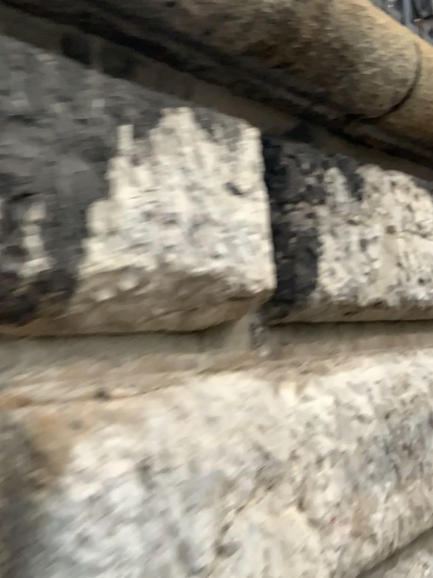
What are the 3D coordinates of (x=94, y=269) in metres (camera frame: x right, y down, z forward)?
(-0.14, -0.02, 0.83)

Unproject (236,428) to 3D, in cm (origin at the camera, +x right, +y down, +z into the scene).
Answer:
(3, 19, 98)

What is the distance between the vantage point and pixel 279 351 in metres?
1.23

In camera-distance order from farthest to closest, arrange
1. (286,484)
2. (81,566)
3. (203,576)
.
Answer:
(286,484) > (203,576) > (81,566)

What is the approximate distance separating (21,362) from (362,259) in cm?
75

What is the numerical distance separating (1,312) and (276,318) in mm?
568

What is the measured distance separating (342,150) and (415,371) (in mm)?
487

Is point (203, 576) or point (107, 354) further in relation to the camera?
point (107, 354)

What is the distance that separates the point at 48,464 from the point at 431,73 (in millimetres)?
1142

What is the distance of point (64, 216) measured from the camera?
31.2 inches

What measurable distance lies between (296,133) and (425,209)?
1.35 ft

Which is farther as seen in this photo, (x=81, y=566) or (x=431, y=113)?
(x=431, y=113)

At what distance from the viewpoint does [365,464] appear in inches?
48.8

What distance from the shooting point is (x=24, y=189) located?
29.7 inches

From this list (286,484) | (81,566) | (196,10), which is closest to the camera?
(81,566)

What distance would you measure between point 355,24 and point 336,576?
90cm

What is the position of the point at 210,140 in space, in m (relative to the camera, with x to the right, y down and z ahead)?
(-0.01, -0.21, 1.02)

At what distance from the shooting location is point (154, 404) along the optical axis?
89 cm

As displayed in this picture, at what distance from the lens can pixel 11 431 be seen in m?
0.78

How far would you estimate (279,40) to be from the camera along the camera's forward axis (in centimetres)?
107

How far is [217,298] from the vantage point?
102 cm

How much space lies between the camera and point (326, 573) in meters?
1.09

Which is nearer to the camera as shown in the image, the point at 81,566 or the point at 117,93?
the point at 81,566
